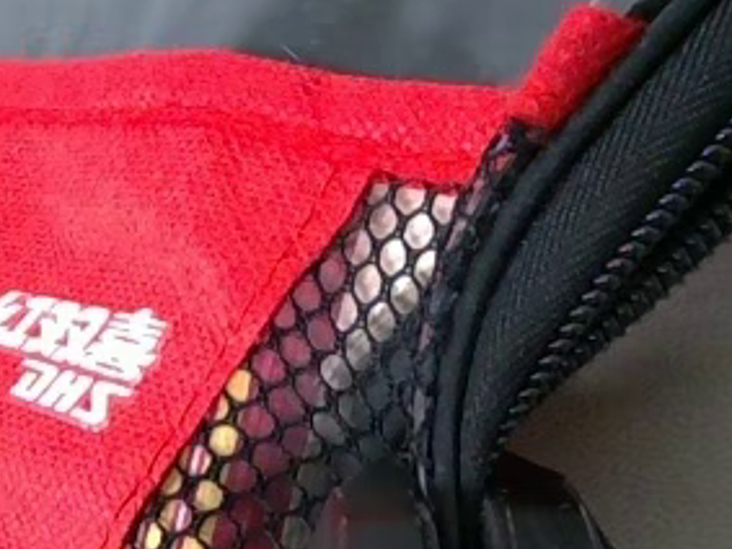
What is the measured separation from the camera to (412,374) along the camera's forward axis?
9.4 cm

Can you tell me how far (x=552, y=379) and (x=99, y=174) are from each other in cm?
7.2

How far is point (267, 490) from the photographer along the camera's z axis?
0.328ft

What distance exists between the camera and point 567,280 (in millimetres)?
80

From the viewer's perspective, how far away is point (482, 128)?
0.101m

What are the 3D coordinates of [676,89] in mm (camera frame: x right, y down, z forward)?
(23, -14, 79)

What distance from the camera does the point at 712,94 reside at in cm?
7.7

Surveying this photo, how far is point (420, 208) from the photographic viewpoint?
10.2 cm

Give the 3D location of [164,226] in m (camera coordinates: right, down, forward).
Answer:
(-0.023, -0.005, 0.120)

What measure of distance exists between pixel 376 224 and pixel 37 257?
0.052 m

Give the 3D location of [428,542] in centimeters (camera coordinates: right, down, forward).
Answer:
(0.5, 2.0, 7.6)

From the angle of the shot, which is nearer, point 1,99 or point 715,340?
point 715,340

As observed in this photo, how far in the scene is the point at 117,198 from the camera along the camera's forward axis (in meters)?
0.127

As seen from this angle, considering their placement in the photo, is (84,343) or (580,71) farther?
(84,343)

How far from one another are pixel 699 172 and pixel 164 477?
0.200 ft

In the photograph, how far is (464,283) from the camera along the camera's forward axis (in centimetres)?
8.7

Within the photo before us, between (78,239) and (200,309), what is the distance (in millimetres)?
26

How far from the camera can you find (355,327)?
3.99 inches

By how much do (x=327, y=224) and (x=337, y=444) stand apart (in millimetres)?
24
